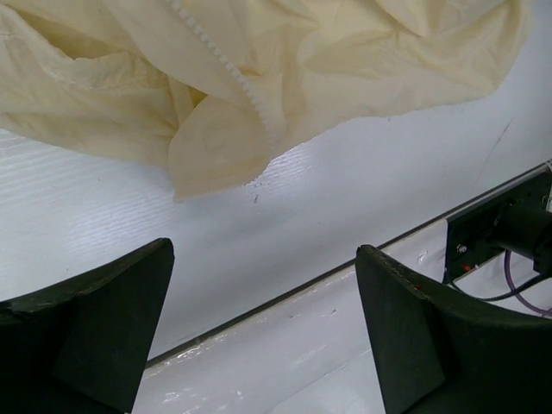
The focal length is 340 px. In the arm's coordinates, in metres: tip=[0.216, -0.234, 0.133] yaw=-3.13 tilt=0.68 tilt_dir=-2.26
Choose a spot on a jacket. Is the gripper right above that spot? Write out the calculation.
Jacket: pixel (362, 52)
Spot straight below the gripper: (197, 183)
Gap right in the picture ~ 0.145 m
Gap up in the picture ~ 0.089 m
Picture right, in the arm's axes = (cos(yaw), sin(yaw)) = (cos(-3.13), sin(-3.13)) = (-1.000, -0.012)
Picture up, in the arm's axes = (-sin(yaw), cos(yaw)) = (0.012, -1.000)
Move = gap right * picture right + gap up * picture up = 0.145 * (-1.000, -0.012) + 0.089 * (0.012, -1.000) = (-0.144, -0.091) m
Target = tip + move = (0.216, -0.234) + (-0.144, -0.091) = (0.072, -0.325) m
Distance to move = sqrt((-0.144)**2 + (-0.091)**2) = 0.170 m
Lined up (within 0.02 m)? 0.170 >= 0.02, so no
